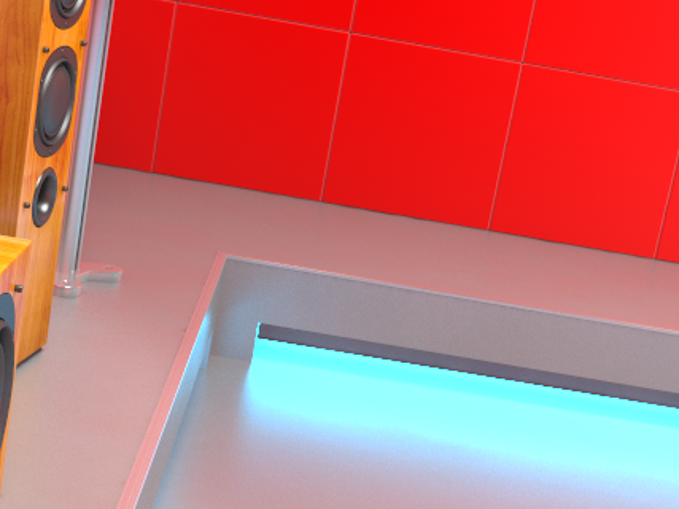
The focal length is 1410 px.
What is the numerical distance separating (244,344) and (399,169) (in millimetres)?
934

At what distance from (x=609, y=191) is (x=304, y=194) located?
2.93ft

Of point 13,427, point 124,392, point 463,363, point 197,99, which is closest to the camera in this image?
point 13,427

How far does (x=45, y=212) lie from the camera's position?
2353mm

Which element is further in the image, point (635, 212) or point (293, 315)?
point (635, 212)

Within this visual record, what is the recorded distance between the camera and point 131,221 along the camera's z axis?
11.5ft

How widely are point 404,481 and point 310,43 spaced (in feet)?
5.22

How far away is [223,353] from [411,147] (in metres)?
1.00

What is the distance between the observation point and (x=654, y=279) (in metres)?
3.90

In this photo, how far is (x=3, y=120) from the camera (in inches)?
86.9

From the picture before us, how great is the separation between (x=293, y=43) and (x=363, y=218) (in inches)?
21.1

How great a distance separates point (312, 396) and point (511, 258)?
0.86 m

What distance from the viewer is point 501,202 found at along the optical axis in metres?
4.12

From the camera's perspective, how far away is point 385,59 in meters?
4.03

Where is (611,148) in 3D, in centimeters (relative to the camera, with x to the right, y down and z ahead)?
(79, -31, 408)

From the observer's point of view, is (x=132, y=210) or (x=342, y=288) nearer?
(x=342, y=288)

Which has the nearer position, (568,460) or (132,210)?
(568,460)

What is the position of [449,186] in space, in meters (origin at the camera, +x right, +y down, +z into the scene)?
(0.32, -0.20, 4.12)

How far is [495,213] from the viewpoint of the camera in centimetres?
413

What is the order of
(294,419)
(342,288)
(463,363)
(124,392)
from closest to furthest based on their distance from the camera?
(124,392), (294,419), (342,288), (463,363)

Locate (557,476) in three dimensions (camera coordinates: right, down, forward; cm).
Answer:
(47, 48, 302)

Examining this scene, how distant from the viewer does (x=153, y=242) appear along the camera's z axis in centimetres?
335

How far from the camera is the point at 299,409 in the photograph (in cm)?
315
